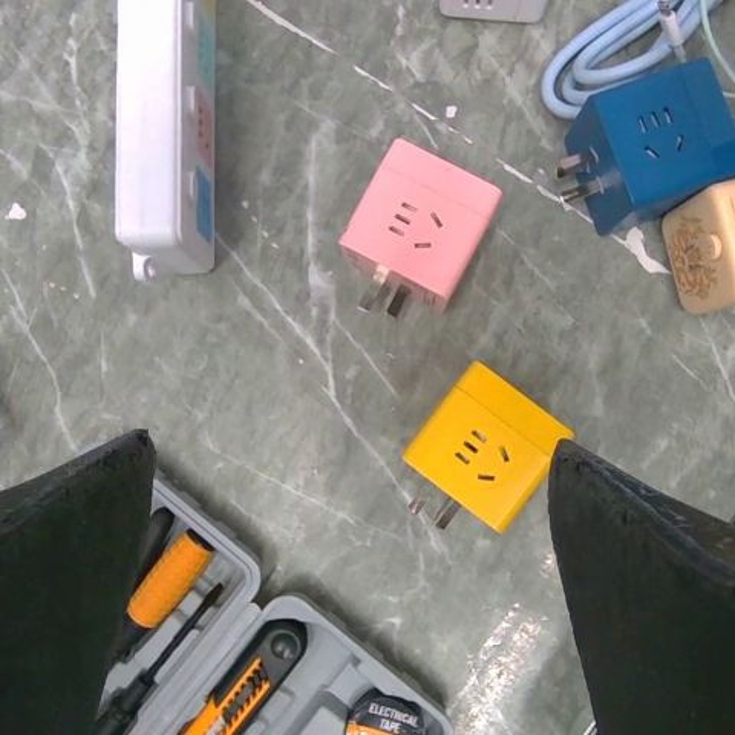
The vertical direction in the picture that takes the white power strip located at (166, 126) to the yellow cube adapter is down.
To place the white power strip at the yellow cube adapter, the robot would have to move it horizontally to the right in the image.
